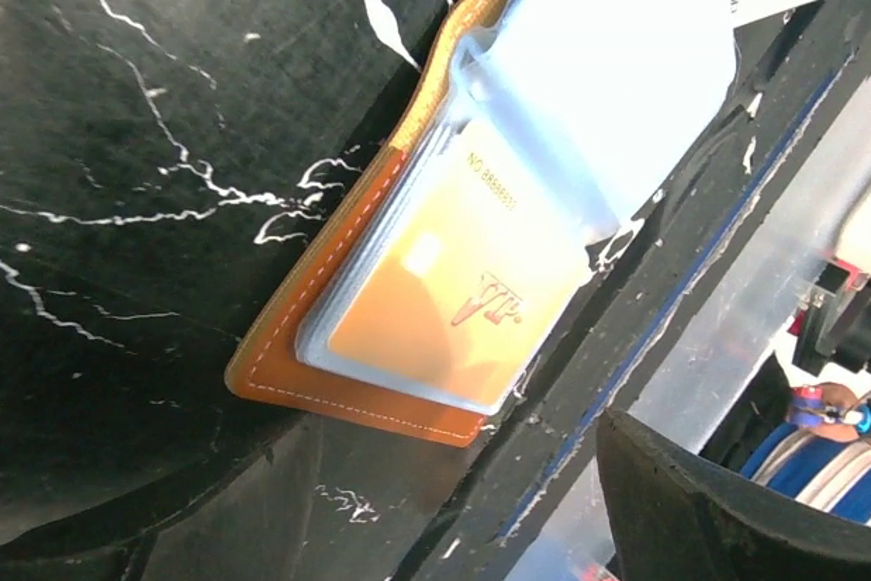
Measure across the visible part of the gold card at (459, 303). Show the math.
Actual span ≈ 5.6 cm
Edges: (414, 380), (534, 180)
Span in pixels = √((534 − 414)² + (380 − 180)²) = 233 px
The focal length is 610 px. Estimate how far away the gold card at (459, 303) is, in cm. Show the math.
Depth = focal length × actual span / span in pixels = 610 × 5.6 / 233 = 14.7 cm
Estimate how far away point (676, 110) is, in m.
0.168
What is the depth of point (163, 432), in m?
0.120
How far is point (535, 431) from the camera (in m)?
0.288
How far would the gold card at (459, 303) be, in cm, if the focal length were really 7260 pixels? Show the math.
Depth = focal length × actual span / span in pixels = 7260 × 5.6 / 233 = 174.5 cm
